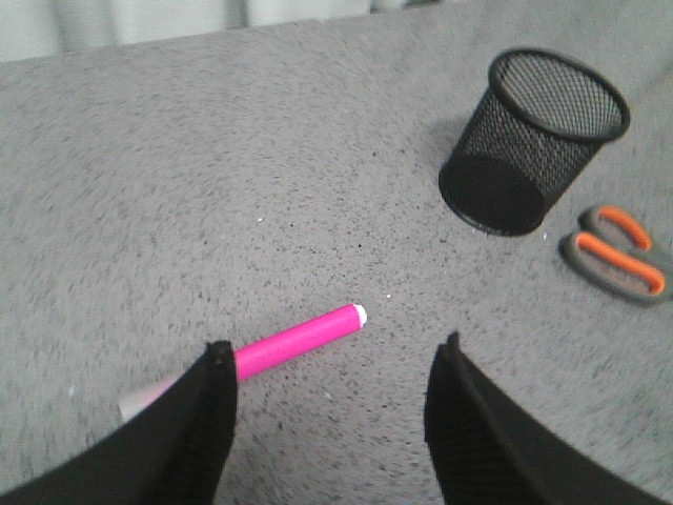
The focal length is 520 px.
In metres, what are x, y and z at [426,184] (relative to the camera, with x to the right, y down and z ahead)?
(0.065, -0.035, 0.380)

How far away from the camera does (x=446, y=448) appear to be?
0.327ft

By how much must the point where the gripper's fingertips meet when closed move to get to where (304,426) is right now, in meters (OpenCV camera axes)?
(-0.016, 0.064, 0.143)

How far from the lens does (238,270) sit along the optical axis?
30.6 cm

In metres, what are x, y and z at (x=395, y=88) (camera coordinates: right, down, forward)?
(0.050, -0.123, 0.446)

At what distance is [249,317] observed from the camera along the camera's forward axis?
11.40 inches

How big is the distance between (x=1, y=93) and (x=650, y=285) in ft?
1.503

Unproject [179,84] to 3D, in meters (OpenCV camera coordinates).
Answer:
(-0.120, -0.111, 0.395)

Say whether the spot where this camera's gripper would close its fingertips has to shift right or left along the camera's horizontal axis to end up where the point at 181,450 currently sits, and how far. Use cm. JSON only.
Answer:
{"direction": "left", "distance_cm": 2.1}

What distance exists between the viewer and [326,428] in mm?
260

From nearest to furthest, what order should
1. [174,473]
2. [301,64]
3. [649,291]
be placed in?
[174,473] < [649,291] < [301,64]

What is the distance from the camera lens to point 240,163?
358 millimetres

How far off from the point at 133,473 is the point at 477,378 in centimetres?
6.0

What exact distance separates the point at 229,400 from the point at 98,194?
261mm

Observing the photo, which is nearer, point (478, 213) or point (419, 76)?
point (478, 213)

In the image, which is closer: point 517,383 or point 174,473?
point 174,473

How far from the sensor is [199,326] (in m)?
0.280

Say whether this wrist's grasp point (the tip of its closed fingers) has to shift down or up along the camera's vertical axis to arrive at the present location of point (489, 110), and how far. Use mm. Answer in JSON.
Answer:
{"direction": "up", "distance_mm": 106}

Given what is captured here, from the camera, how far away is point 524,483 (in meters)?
0.066

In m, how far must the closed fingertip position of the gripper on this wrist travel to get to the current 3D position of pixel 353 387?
0.167

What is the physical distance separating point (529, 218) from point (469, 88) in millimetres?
164

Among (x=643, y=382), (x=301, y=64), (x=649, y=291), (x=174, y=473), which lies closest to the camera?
(x=174, y=473)

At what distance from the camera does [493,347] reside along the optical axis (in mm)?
306

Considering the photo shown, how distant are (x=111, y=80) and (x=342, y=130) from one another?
0.173 metres

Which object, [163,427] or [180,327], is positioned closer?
[163,427]

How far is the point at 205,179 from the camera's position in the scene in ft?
1.127

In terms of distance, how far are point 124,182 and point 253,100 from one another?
0.122 meters
